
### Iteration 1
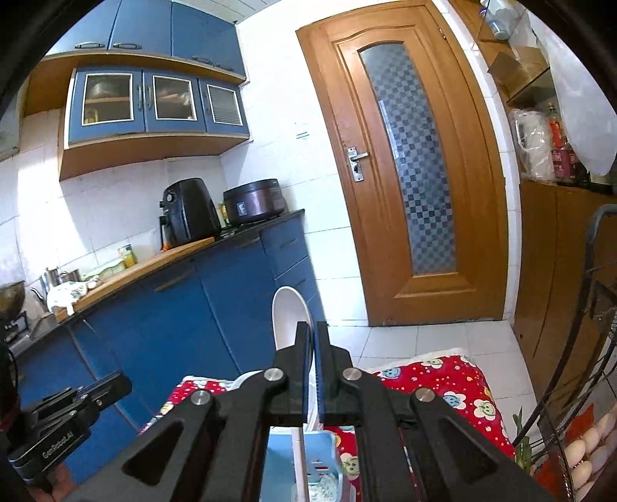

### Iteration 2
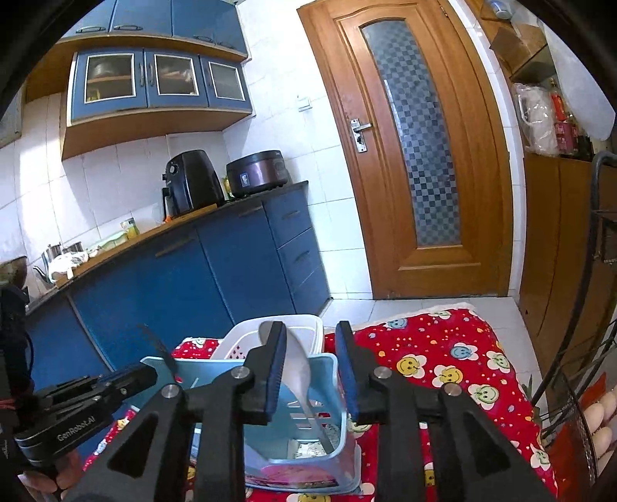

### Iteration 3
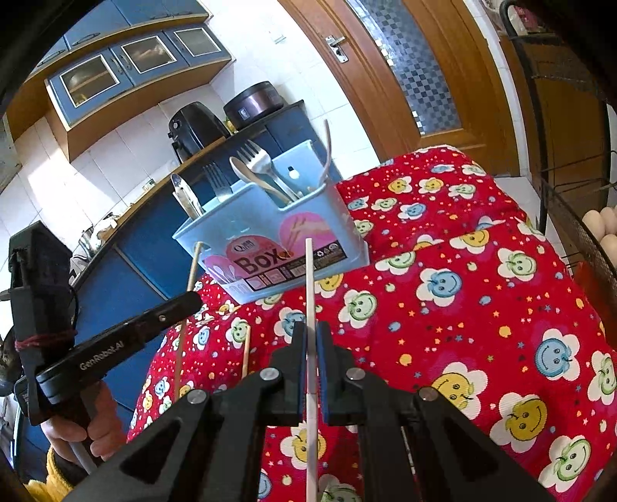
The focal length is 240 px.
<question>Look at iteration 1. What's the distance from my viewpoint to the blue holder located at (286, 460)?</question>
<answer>161 millimetres</answer>
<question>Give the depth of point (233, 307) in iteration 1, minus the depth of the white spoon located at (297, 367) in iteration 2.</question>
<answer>731 millimetres</answer>
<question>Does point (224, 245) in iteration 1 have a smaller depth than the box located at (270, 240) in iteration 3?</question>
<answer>No</answer>
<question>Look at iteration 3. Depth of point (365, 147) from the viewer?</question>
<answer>1267 millimetres</answer>
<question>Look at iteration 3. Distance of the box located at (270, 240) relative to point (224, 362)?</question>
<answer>155 millimetres</answer>
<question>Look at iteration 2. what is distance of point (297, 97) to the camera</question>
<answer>1085 millimetres</answer>
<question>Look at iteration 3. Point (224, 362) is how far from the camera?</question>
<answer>252 millimetres</answer>
